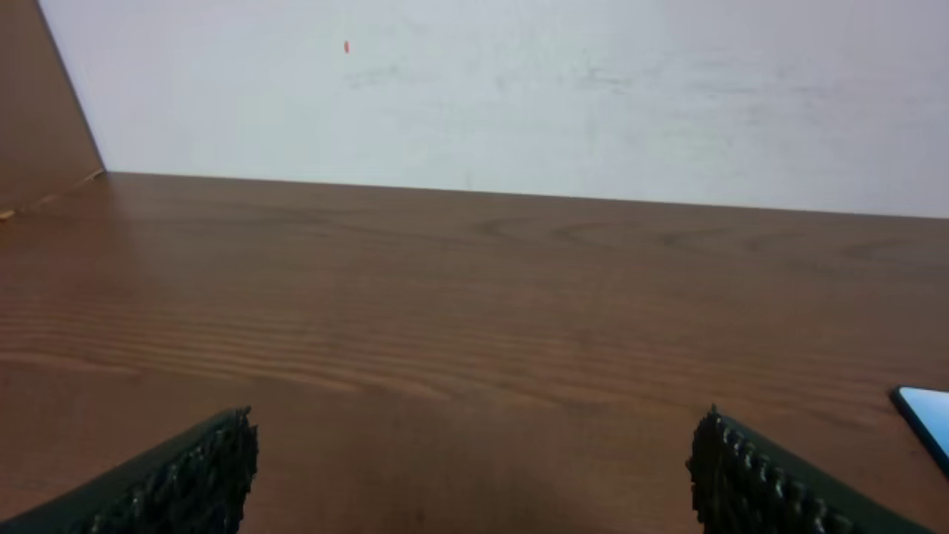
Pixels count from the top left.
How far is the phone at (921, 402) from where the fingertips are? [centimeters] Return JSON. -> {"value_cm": 37.5}
